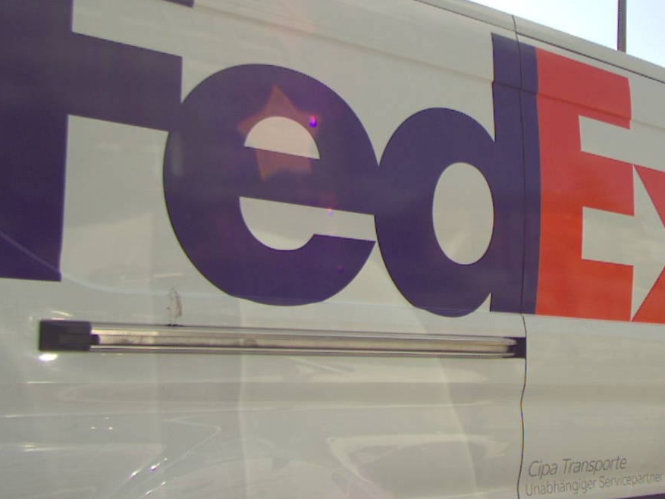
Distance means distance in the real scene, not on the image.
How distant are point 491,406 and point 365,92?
1035 millimetres

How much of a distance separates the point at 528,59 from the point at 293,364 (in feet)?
4.42

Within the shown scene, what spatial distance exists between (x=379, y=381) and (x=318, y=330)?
0.25 m

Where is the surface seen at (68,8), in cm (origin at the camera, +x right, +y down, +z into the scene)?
(-62, -54, 181)

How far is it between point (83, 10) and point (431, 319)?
1.24m

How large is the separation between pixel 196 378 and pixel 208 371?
42 mm

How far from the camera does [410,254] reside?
2.25 m

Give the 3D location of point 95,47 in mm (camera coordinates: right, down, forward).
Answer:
(-565, -462, 1835)

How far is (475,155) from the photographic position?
2403 mm

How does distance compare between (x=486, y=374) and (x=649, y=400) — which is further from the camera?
(x=649, y=400)

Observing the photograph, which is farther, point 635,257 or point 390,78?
point 635,257

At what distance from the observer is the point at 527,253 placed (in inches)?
98.3

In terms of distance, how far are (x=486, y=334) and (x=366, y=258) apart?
0.50m

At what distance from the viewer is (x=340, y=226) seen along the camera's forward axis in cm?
210

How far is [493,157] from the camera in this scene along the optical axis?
8.02 ft

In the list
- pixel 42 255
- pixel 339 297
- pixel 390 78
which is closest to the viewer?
pixel 42 255

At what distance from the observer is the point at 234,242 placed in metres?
1.98

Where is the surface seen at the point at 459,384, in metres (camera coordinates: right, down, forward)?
(0.40, 0.40, 2.29)

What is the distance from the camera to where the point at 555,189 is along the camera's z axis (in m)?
2.59

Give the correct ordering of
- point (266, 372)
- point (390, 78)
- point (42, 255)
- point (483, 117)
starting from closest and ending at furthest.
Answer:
point (42, 255) < point (266, 372) < point (390, 78) < point (483, 117)

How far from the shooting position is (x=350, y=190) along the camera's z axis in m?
2.16

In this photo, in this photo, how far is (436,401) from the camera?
2.27 metres

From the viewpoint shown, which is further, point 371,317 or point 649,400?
point 649,400
